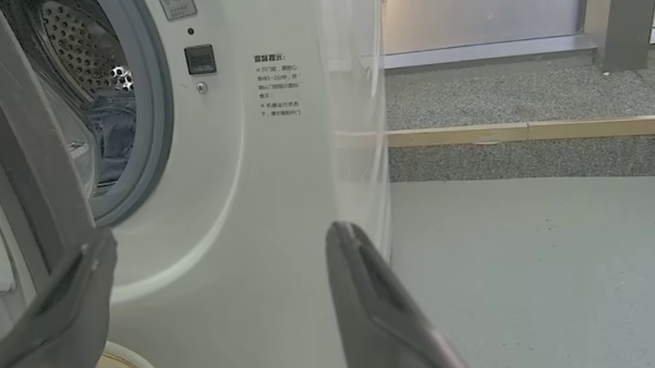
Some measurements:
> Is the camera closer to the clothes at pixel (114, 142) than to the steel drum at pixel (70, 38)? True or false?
True
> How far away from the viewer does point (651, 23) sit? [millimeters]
Maybe 1228 mm.
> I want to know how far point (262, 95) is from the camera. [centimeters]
Point (262, 95) sits about 40.6 cm away.
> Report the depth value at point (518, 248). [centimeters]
I'd estimate 97.9 cm.
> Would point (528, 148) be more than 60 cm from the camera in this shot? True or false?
True
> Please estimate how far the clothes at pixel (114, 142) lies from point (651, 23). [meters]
Straight line: 1.148 m.
